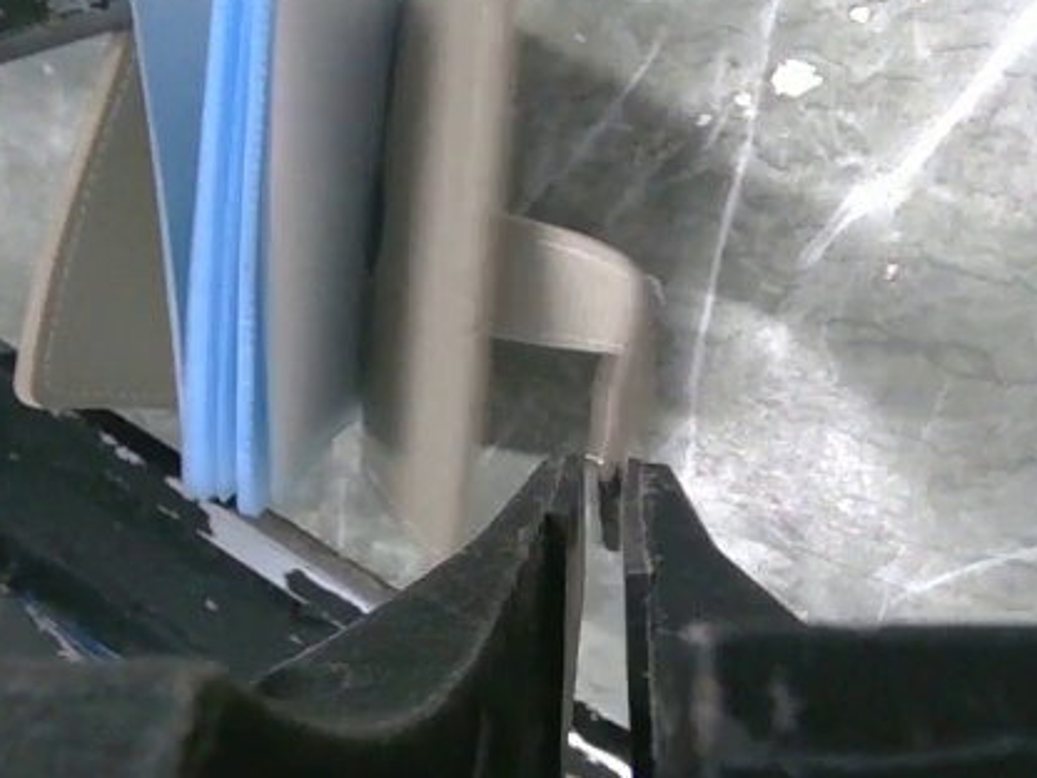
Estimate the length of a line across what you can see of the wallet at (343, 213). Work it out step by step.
Real size ~ 10.0 cm
Edges: (78, 149), (649, 287)
Apparent size = sqrt((649 - 78)**2 + (287 - 149)**2) = 587 px
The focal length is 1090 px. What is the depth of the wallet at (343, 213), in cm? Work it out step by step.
Depth = focal length * real size / apparent size = 1090 * 10.0 / 587 = 18.6 cm
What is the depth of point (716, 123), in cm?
20.0
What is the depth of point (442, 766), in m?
0.061
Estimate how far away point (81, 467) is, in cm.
29.9
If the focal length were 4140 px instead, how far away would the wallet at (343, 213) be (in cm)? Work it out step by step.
Depth = focal length * real size / apparent size = 4140 * 10.0 / 587 = 70.5 cm
